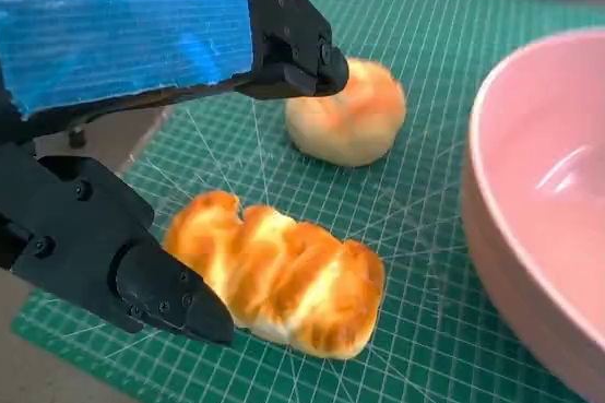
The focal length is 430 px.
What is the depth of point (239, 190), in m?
0.28
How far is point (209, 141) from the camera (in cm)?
31.1
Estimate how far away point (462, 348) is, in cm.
21.0
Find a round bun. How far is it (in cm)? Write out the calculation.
Pixel: (348, 110)
Edges: (300, 151), (400, 84)
Size in pixels = √((400 − 300)² + (151 − 84)²) = 120 px
Actual size ≈ 7.9 cm
Distance from the camera = focal length × actual size / size in pixels = 430 × 7.9 / 120 = 28.3 cm
